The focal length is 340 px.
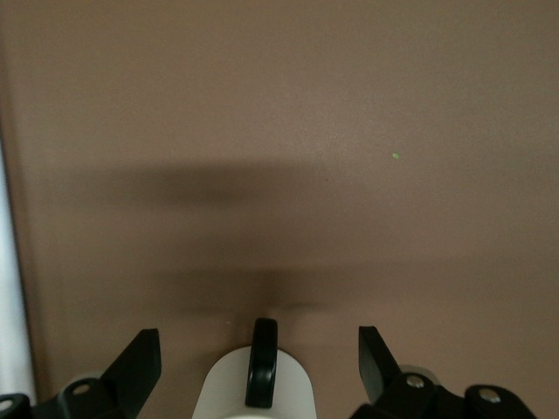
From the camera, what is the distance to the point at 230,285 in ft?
0.86

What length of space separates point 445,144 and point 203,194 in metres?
0.18

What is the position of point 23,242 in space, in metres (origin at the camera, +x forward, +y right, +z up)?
(0.258, -0.200, -0.024)

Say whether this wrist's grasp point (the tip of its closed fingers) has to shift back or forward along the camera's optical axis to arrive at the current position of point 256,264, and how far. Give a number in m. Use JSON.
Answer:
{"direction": "forward", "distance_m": 0.097}

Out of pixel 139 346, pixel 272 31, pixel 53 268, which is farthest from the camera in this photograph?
pixel 53 268

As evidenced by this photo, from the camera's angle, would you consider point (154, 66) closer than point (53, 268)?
Yes

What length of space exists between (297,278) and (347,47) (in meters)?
0.17

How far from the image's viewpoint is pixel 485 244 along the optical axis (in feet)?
0.85

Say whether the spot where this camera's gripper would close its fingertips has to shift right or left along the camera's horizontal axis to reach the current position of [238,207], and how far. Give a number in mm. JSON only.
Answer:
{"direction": "left", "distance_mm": 22}

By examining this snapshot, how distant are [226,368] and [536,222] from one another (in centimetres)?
25.9

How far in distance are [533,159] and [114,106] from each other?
12.25 inches

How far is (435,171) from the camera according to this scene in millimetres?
251

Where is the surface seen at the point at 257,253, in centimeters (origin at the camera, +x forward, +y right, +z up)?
(25.9, -1.9, -3.3)

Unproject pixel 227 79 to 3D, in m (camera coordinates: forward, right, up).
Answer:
(0.242, -0.039, 0.094)

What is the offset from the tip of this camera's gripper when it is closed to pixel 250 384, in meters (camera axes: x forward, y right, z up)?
(0.038, -0.008, -0.044)

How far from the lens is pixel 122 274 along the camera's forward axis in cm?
26.2

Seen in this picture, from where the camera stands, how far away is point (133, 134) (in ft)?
0.81

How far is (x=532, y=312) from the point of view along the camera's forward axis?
26.6cm

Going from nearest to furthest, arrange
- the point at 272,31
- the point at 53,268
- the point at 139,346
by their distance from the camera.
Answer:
the point at 139,346 < the point at 272,31 < the point at 53,268

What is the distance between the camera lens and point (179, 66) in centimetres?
24.1

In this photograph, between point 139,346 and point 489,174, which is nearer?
point 139,346

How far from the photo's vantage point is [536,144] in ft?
0.81

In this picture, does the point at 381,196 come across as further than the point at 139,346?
Yes

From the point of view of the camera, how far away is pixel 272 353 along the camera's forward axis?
212 millimetres

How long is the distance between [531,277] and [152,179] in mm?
302

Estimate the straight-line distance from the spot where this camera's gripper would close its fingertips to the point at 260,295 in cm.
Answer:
10.0

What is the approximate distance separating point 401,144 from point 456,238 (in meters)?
0.08
